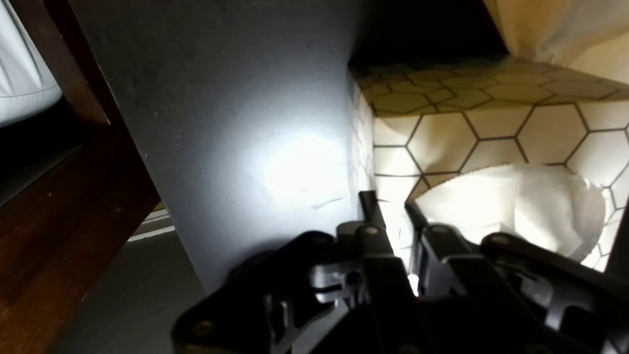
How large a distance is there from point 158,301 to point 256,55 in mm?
653

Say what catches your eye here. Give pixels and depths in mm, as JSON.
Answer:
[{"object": "tissue box", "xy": [491, 137], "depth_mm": 139}]

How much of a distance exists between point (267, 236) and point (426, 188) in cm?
19.4

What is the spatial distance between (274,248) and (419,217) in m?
0.201

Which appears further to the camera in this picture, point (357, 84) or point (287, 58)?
point (287, 58)

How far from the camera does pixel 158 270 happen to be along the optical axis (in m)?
0.825

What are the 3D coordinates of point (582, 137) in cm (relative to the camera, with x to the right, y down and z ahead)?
(10.2, -1.6, 13.9)

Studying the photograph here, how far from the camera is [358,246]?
0.121 metres

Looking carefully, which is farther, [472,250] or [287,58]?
[287,58]

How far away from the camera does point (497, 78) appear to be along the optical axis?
0.168 metres

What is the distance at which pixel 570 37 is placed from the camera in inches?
8.73

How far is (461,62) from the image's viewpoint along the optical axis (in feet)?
0.732

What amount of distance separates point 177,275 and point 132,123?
610 millimetres

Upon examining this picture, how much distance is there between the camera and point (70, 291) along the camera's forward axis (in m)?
0.341

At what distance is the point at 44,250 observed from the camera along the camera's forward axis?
0.326m

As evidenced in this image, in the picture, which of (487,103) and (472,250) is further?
(487,103)

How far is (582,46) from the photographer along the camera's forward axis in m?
0.227

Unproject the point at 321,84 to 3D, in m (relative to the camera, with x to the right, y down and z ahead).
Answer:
(0.003, -0.067, 0.260)
